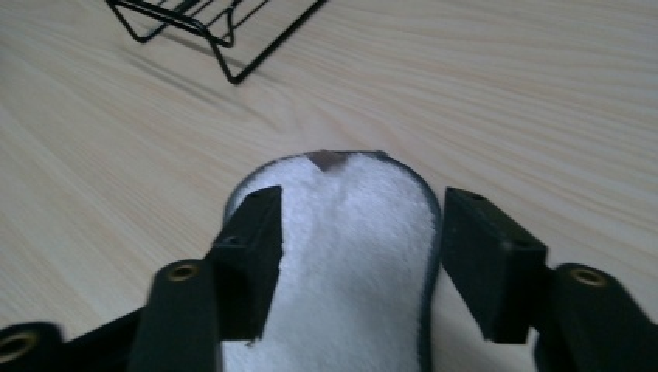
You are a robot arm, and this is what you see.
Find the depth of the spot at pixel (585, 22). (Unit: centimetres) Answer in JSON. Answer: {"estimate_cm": 20.5}
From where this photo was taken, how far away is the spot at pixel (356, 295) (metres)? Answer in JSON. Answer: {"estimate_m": 0.143}
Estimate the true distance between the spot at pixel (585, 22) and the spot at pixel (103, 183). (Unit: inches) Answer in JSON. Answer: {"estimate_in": 12.0}
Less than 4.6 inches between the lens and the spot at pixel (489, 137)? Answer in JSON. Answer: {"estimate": false}
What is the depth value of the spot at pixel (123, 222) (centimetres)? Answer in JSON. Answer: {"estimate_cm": 17.9}
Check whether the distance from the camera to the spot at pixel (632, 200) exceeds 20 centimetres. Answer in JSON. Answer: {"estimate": false}
